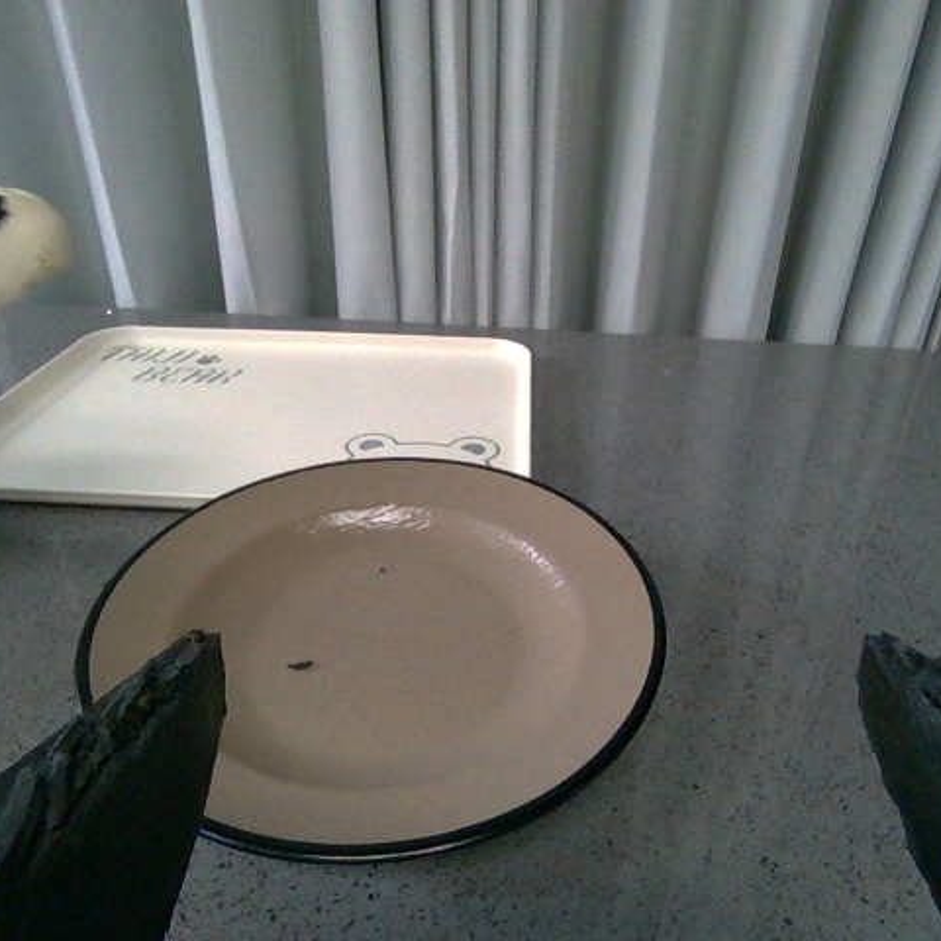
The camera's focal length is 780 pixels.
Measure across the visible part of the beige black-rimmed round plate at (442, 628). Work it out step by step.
True size ≈ 21.1 cm
Opposite edges: (77, 677), (664, 642)
Size in the image = √((664 - 77)² + (677 - 642)²) = 588 px
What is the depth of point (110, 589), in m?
0.316
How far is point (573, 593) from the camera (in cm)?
33.5
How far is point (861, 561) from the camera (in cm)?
41.7
